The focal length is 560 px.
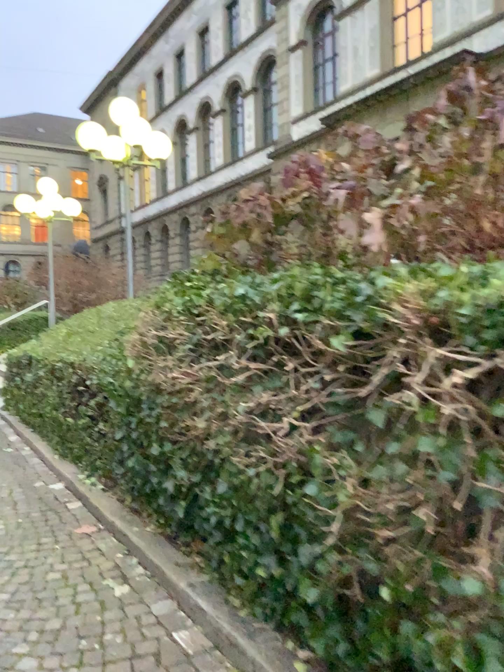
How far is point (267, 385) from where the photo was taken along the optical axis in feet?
8.31

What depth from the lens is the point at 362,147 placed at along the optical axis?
3404 mm

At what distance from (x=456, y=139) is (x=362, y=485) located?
1634mm

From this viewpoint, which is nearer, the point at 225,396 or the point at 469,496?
the point at 469,496

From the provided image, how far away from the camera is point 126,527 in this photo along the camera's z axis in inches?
139

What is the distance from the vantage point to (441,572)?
5.15 ft

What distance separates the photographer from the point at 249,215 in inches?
126

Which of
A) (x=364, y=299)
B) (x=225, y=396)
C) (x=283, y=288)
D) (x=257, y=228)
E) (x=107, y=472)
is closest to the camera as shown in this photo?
(x=364, y=299)

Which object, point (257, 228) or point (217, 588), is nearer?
point (217, 588)

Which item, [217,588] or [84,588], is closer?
[217,588]

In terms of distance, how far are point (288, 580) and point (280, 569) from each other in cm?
7

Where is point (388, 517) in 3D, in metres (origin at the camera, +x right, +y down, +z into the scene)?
(0.44, 0.60, 1.77)

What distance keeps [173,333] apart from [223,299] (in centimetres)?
58

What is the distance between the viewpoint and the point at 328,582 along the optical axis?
2.01m

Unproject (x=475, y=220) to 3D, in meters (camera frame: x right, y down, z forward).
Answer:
(1.02, -0.49, 2.52)

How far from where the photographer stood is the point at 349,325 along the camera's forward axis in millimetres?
1940

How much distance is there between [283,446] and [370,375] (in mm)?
429

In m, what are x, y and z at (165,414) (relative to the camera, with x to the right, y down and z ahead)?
(-0.48, 0.49, 3.15)

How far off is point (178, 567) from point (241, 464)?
864 millimetres

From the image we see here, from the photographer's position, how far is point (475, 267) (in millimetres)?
1856

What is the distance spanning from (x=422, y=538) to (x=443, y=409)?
39 centimetres

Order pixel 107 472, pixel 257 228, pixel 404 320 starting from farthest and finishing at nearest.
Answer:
pixel 107 472, pixel 257 228, pixel 404 320

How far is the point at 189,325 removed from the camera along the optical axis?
3.14m
